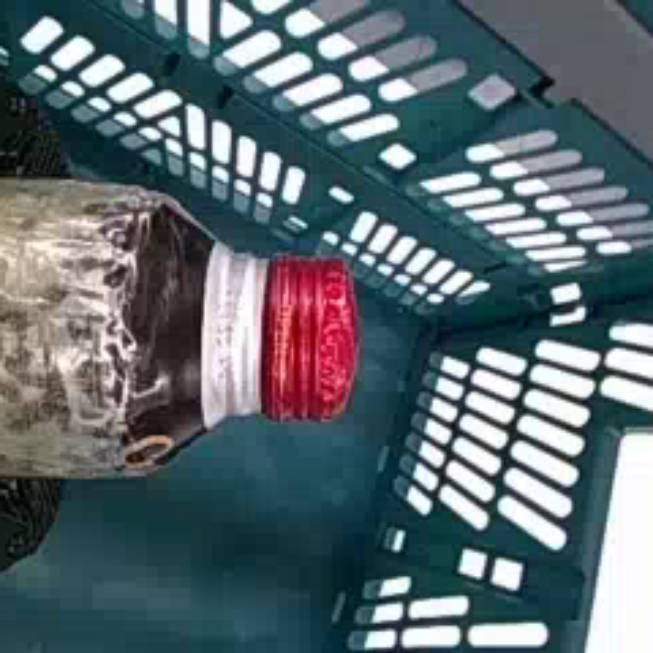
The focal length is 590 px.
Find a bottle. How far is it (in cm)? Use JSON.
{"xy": [4, 327], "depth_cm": 12.2}
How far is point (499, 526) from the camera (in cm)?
28.8
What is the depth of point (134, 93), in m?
0.267
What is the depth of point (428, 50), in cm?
19.2
